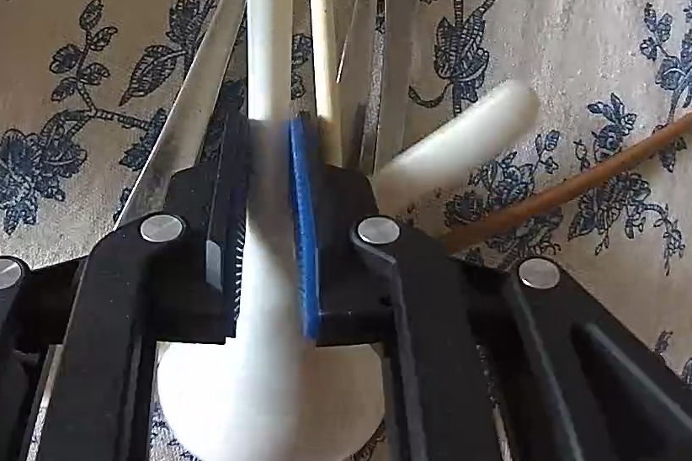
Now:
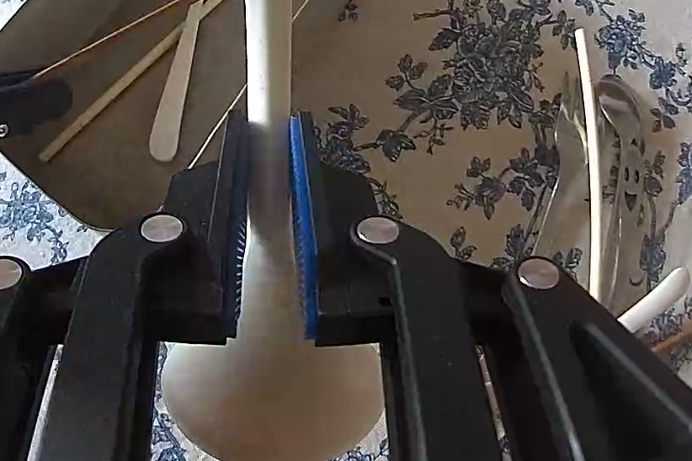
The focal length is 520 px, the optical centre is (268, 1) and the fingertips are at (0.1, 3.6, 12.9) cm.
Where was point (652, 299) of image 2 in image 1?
[466, 133]
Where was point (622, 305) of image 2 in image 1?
[399, 136]
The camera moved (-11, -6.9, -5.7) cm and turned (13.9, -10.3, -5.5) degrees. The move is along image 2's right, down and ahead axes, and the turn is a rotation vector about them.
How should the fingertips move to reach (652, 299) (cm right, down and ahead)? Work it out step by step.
Same point in image 1: (466, 133)
Lens distortion: too large to triangulate
Depth ≈ 15.3 cm
Right of the camera ≈ 17.0 cm
Down from the camera ≈ 13.2 cm
From the fingertips = (right, down, depth) - fingertips = (17.0, 13.2, 15.3) - (0.1, 3.6, 12.9) = (16.9, 9.6, 2.4) cm
Between the fingers? no
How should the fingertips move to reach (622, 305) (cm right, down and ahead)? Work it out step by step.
Same point in image 1: (399, 136)
Lens distortion: too large to triangulate
Depth ≈ 16.5 cm
Right of the camera ≈ 16.2 cm
Down from the camera ≈ 13.9 cm
From the fingertips = (right, down, depth) - fingertips = (16.2, 13.9, 16.5) - (0.1, 3.6, 12.9) = (16.1, 10.3, 3.6) cm
Between the fingers? no
